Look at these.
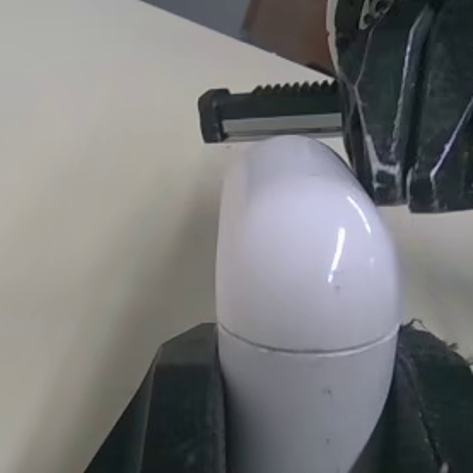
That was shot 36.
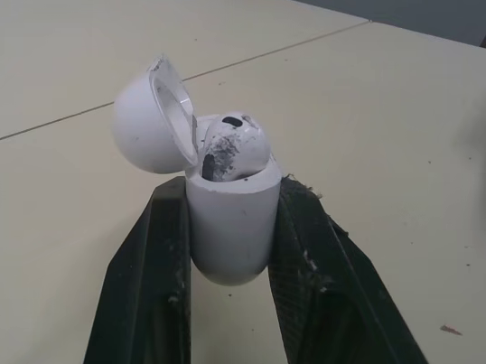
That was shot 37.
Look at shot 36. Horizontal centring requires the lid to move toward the left.
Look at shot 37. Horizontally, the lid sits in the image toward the left.
